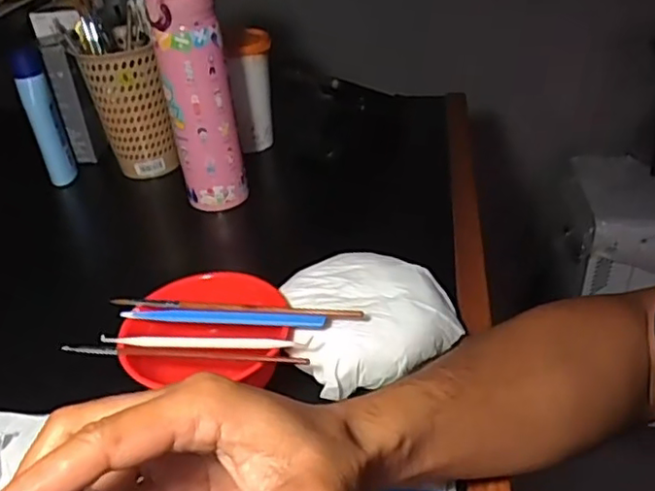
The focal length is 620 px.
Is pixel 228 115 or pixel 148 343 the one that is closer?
pixel 148 343

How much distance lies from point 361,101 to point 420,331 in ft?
1.20

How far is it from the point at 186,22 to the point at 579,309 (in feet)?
1.26

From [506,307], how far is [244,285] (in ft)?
2.75

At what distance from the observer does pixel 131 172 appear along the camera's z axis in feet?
2.27

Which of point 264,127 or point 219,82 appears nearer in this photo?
point 219,82

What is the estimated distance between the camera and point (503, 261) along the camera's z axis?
3.829 ft

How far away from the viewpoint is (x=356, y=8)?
112.1cm

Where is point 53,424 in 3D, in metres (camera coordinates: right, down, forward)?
(-0.107, 0.070, 0.241)

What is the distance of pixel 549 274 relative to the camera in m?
1.17

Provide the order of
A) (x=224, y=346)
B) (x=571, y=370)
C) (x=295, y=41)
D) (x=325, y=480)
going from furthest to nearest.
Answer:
(x=295, y=41)
(x=224, y=346)
(x=571, y=370)
(x=325, y=480)

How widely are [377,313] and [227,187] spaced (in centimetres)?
25.7

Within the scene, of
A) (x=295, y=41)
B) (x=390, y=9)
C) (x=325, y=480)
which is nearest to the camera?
(x=325, y=480)

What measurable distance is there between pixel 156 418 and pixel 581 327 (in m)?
0.26

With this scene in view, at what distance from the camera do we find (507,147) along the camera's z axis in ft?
3.86

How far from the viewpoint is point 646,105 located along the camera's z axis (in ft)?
3.40

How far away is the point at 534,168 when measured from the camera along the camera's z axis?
118.0cm

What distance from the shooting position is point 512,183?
45.77 inches

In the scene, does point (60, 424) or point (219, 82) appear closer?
point (60, 424)

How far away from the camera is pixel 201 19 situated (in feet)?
1.73

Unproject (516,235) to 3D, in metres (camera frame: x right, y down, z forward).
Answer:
(0.348, -0.019, 1.160)

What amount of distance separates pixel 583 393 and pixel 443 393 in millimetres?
98

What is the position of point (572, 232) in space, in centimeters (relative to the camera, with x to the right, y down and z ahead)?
(41.0, -2.2, 105.4)
